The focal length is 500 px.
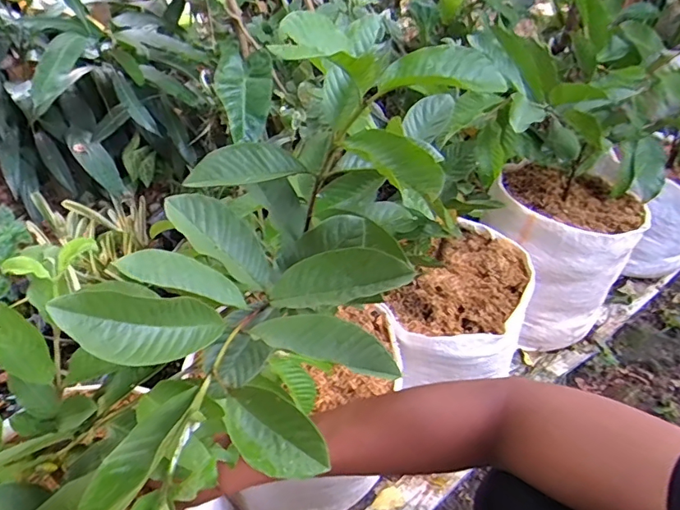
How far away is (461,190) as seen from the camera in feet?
2.42

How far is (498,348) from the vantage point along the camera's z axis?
71.7 cm

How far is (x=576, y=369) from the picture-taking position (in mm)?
961

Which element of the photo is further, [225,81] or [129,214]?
[129,214]

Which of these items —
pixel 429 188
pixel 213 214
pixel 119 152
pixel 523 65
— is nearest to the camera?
pixel 429 188

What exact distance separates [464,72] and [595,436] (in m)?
0.27

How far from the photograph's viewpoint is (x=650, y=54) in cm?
82.8

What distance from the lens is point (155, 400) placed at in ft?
1.31

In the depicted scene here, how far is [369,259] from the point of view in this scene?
1.146 ft

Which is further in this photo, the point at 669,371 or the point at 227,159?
the point at 669,371

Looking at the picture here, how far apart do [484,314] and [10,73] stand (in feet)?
3.82

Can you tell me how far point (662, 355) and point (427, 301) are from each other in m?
0.59

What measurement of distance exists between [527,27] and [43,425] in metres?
2.41

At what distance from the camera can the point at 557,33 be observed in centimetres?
163.9

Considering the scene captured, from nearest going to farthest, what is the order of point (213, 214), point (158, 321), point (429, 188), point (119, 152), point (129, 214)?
point (158, 321)
point (429, 188)
point (213, 214)
point (129, 214)
point (119, 152)

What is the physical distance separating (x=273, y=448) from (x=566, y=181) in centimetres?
84.7

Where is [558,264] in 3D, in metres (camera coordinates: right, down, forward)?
(0.378, 0.017, 0.865)

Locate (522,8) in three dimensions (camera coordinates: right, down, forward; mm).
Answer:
(534, -720, 1464)

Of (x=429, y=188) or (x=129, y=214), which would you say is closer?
(x=429, y=188)

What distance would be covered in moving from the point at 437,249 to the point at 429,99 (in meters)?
0.28

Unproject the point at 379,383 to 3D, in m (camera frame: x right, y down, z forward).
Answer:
(0.050, 0.161, 0.625)

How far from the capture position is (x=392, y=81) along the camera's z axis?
1.223 feet

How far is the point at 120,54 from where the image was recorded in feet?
2.91
